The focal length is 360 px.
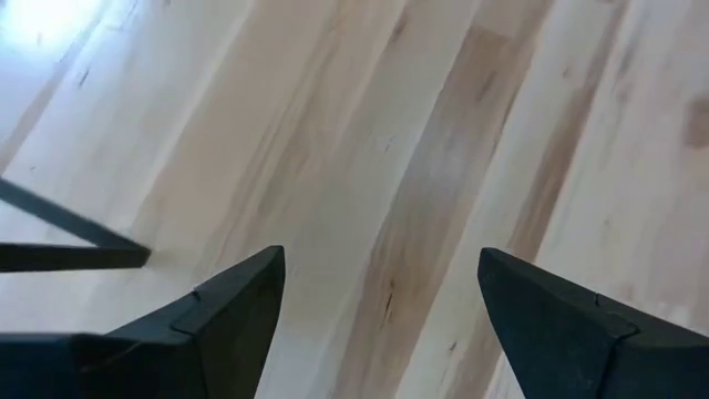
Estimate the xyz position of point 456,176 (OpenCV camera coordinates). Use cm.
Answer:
(5.9, -1.6, 21.4)

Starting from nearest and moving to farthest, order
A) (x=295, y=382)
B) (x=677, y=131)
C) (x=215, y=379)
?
(x=215, y=379) < (x=295, y=382) < (x=677, y=131)

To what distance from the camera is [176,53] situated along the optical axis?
0.229 m

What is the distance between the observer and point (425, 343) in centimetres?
19.9

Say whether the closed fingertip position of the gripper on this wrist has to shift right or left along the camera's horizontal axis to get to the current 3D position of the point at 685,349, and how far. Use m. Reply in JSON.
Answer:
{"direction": "right", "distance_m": 0.035}

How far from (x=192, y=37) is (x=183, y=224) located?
12.2 centimetres

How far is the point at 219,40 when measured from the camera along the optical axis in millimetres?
231

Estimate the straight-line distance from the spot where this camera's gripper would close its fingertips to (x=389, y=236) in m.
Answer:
0.099

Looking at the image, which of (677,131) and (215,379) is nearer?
(215,379)

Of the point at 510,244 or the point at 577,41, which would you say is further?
the point at 577,41

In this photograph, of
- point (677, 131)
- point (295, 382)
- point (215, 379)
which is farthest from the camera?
point (677, 131)

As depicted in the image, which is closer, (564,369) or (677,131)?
(564,369)

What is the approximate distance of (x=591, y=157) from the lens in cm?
21.5

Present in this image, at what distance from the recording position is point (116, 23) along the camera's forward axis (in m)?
0.233

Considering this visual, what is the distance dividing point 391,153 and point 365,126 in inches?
0.92

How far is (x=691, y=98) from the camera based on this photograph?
0.220 meters

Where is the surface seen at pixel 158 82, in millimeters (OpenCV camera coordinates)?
(-126, -77, 226)

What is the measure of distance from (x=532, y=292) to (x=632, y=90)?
21.3 cm

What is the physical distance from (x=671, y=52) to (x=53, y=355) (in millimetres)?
317

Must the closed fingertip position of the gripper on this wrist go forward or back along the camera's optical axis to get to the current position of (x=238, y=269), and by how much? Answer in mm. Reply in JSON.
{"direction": "back", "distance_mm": 24}

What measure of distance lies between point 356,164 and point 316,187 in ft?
0.091

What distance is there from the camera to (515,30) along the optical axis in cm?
22.9

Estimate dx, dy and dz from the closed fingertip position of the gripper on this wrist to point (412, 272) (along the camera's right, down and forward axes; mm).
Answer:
(22, 20, 96)

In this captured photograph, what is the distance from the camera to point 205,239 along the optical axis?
21.0 centimetres

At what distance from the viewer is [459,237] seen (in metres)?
0.208

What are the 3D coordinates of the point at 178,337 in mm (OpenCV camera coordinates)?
(-28, 21, 56)

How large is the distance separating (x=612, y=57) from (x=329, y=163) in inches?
7.54
